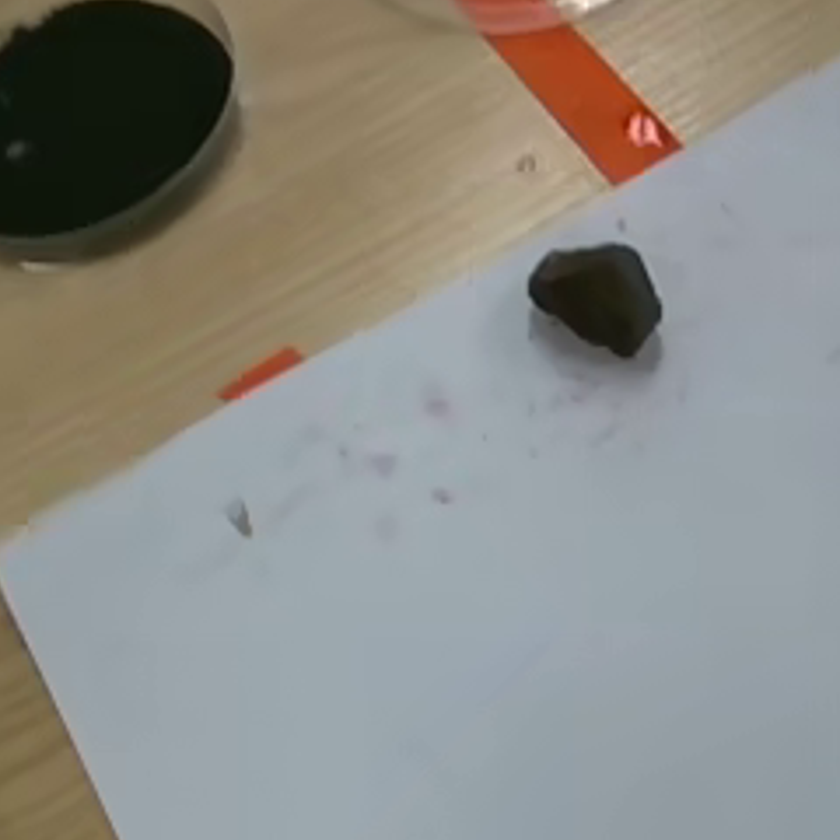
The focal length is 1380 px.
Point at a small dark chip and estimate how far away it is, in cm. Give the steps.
Pixel: (593, 288)
Edge pixels: (551, 257), (656, 327)
Apparent size = √((656 - 551)² + (327 - 257)²) = 126 px
Physical size ≈ 2.7 cm
Distance = focal length × physical size / apparent size = 1380 × 2.7 / 126 = 29.6 cm
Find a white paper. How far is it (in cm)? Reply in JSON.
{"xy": [638, 785], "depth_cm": 25.6}
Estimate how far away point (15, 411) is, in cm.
31.3
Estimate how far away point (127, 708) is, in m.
0.28
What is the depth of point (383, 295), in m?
0.32
